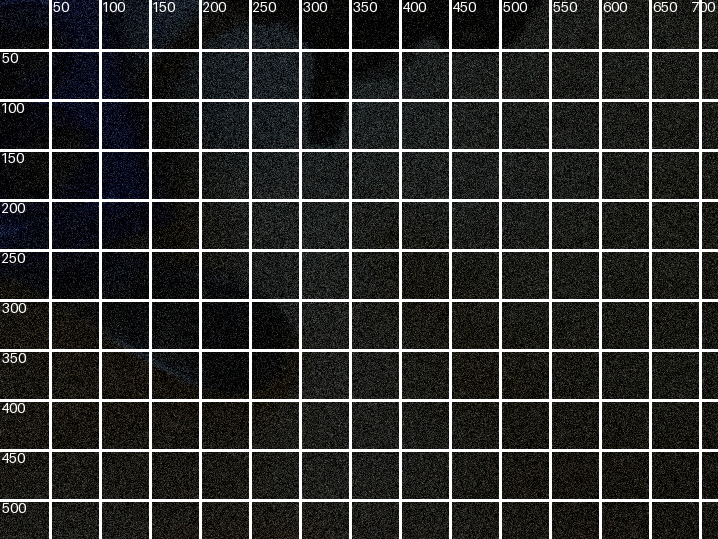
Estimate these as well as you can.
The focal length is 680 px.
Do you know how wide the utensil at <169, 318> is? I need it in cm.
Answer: 2.3
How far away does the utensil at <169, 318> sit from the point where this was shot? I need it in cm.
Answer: 16.2
